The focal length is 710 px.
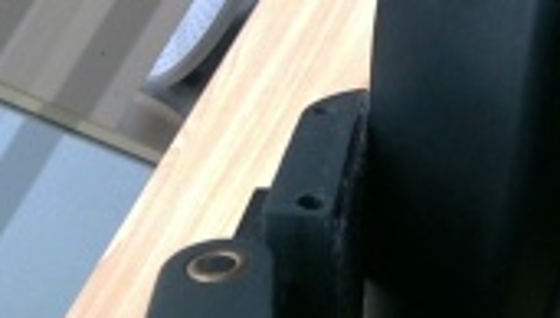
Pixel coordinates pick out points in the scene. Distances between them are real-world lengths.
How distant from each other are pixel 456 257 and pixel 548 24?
0.078 ft

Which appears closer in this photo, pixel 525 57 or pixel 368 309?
pixel 525 57

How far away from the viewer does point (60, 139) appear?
4.903 ft

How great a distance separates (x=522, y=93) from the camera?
6.1cm

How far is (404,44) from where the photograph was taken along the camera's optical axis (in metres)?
0.08

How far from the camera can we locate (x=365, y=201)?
0.266 feet

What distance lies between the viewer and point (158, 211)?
1.780 ft

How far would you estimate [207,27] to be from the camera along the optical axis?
203.6 cm

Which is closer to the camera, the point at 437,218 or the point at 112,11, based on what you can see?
the point at 437,218

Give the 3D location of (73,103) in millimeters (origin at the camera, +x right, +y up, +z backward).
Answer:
(-408, 116, -1537)

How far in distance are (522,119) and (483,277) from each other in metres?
0.01

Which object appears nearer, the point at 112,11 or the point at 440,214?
the point at 440,214

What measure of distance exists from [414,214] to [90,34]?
59.37 inches

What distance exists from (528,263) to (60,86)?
5.006 ft

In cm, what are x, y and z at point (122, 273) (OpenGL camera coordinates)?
(-10.9, -8.1, -54.8)

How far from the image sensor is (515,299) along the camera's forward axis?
0.06 metres

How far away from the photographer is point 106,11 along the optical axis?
1510 millimetres

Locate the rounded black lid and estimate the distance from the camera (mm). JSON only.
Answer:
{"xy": [515, 27], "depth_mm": 62}
